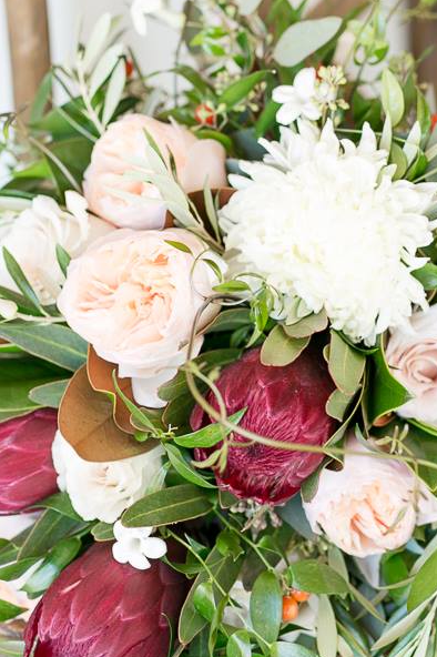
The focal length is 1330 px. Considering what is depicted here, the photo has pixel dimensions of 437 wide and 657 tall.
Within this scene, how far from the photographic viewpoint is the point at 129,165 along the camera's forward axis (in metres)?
0.62

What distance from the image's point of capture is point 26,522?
66 cm

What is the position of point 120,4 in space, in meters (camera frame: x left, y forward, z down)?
(0.08, 1.04, -0.26)

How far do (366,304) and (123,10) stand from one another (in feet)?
1.87

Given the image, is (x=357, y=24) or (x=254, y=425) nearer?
(x=254, y=425)

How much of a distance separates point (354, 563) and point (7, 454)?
0.57 feet

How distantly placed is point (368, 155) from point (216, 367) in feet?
0.38

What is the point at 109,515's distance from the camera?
0.59m

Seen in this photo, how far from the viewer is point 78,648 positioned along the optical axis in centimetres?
58

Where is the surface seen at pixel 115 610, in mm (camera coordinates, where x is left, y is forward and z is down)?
(44, 585, 121)

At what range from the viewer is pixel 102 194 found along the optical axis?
63cm

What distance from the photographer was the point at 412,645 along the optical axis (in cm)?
60

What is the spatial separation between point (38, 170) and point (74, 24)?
0.34 metres

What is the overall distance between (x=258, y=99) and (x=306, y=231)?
6.0 inches

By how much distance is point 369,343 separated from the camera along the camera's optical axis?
577mm

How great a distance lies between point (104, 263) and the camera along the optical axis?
0.57 metres

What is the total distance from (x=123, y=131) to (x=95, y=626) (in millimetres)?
226

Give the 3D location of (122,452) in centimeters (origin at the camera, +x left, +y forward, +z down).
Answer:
(4, 58, 5)

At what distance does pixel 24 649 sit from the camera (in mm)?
624
